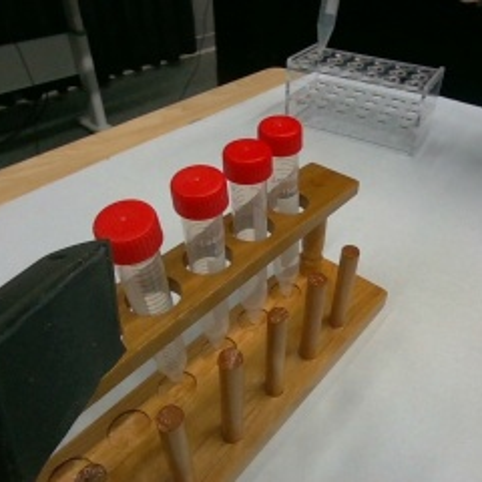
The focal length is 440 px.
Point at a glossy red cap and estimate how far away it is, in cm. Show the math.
Pixel: (248, 153)
Edge pixels: (223, 161), (272, 161)
Size in the image = 272 - 223 = 49 px
True size ~ 2.0 cm
Distance from the camera = focal length * true size / size in the image = 440 * 2.0 / 49 = 18.0 cm
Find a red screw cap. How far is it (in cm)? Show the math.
Pixel: (125, 225)
Edge pixels: (117, 201), (138, 262)
Size in the image = sqrt((138 - 117)**2 + (262 - 201)**2) = 65 px
True size ~ 2.2 cm
Distance from the camera = focal length * true size / size in the image = 440 * 2.2 / 65 = 14.9 cm
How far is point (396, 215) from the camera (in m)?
0.38
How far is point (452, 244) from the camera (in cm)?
35.1
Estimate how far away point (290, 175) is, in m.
0.21
